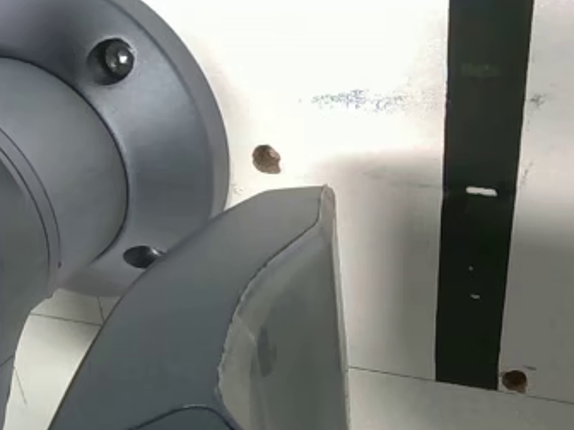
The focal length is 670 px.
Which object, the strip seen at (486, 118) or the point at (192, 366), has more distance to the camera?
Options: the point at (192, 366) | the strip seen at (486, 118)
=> the strip seen at (486, 118)
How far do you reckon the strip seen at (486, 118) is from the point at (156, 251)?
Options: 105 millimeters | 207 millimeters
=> 105 millimeters
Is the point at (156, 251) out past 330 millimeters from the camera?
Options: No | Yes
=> No
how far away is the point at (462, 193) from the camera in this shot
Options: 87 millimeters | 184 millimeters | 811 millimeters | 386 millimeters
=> 184 millimeters
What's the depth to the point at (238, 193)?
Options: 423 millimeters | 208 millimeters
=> 208 millimeters
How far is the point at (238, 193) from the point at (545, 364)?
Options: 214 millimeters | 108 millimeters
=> 108 millimeters
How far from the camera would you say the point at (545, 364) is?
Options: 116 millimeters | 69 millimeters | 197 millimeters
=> 197 millimeters
